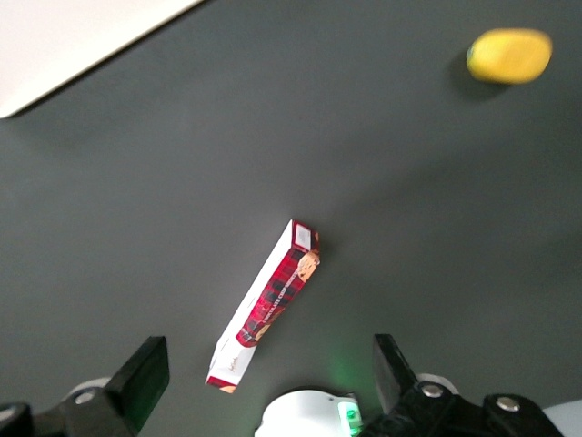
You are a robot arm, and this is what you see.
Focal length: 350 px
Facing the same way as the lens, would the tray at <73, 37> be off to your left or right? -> left
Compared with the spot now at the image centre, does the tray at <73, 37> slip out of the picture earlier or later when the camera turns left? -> later
